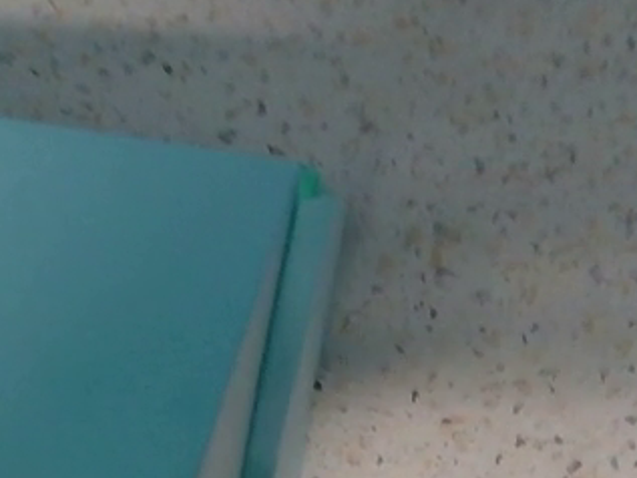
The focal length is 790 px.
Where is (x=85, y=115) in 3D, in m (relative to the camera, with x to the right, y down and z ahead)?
(-0.056, -0.029, 0.189)

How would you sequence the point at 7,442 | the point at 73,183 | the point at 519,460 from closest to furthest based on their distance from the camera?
the point at 7,442 < the point at 73,183 < the point at 519,460

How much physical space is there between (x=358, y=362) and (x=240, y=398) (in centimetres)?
6.0

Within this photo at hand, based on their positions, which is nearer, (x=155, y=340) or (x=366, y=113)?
(x=155, y=340)

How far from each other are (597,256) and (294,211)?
0.072 m

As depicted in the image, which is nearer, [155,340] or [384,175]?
[155,340]

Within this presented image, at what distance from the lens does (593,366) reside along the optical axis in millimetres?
172

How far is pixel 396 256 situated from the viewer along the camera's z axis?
17.8cm

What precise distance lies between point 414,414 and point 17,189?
0.097m

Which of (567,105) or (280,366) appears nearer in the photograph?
(280,366)

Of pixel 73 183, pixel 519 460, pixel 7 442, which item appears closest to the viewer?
pixel 7 442

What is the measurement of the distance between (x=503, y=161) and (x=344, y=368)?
0.057 meters

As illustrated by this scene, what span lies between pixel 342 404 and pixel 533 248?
54mm

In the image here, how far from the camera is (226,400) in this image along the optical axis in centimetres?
11.3

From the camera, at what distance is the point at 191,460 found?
0.347 feet

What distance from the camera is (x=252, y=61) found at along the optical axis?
184 mm

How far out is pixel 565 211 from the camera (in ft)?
0.571

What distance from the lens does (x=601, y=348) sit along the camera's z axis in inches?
6.76

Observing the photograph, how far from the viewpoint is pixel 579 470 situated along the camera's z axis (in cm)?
17.1

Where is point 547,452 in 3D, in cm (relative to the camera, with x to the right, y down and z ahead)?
(5.0, 4.7, 17.2)

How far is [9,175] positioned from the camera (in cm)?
13.9

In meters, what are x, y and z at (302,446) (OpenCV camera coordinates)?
(-0.004, 0.046, 0.170)

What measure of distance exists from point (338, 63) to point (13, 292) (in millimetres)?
92
